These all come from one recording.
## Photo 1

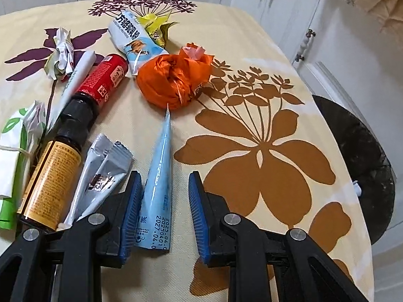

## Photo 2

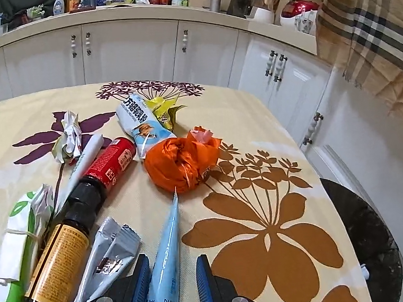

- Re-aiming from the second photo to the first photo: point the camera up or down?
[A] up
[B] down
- [B]
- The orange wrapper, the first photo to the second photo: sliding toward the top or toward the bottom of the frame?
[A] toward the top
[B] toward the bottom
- [B]
